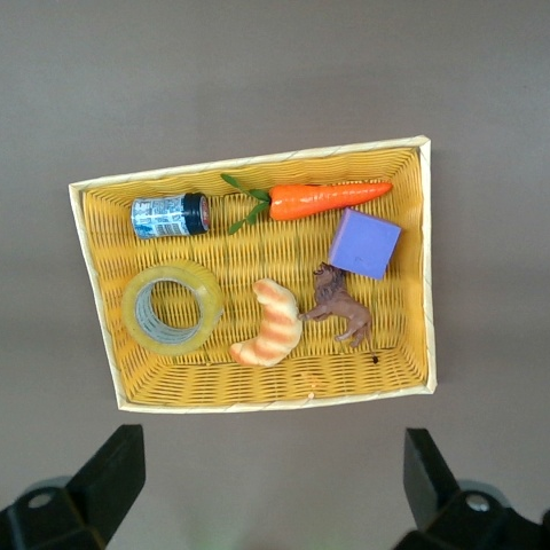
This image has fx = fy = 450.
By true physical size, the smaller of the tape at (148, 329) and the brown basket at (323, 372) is the tape.
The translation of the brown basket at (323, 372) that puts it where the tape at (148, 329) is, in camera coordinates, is 21.4 centimetres left, 5.7 centimetres up and 2.1 centimetres back.
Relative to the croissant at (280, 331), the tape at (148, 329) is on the left in the image.
